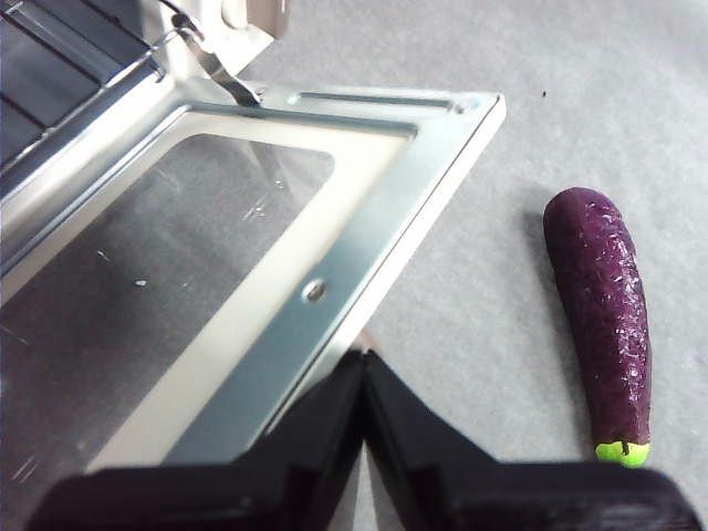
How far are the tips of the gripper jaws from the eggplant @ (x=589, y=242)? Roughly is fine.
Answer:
20 cm.
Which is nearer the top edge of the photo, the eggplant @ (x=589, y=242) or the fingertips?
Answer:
The eggplant @ (x=589, y=242).
